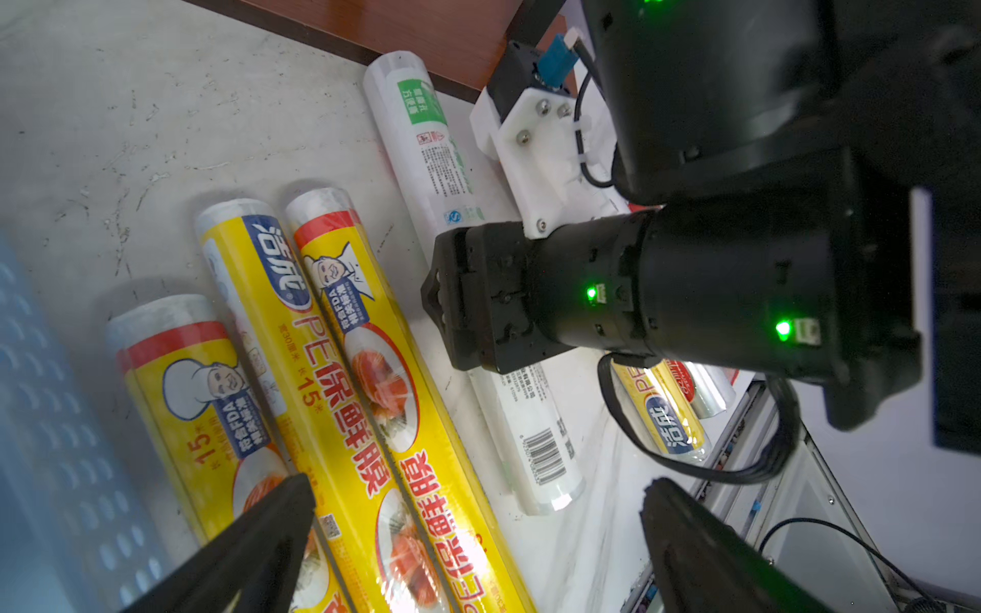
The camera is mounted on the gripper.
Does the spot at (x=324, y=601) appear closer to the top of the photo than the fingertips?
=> No
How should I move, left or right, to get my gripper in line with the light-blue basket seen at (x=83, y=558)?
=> Left
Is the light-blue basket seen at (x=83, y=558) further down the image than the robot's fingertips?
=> Yes
